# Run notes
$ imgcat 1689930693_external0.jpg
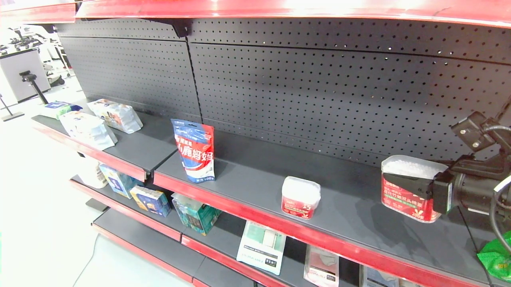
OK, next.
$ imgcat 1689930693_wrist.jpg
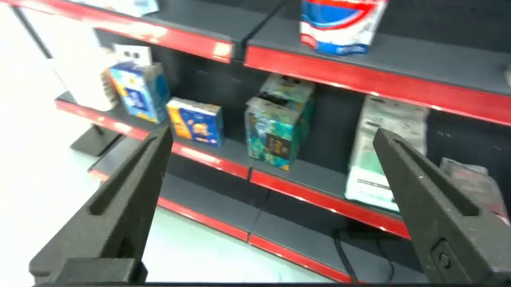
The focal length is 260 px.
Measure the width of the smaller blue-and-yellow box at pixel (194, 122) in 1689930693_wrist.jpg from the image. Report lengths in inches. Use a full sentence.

The width across the smaller blue-and-yellow box at pixel (194, 122) in 1689930693_wrist.jpg works out to 6.4 inches.

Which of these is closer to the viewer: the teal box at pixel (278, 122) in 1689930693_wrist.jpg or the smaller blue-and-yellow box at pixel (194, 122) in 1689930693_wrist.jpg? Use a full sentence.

From the camera's viewpoint, the closer of the teal box at pixel (278, 122) in 1689930693_wrist.jpg and the smaller blue-and-yellow box at pixel (194, 122) in 1689930693_wrist.jpg is the teal box.

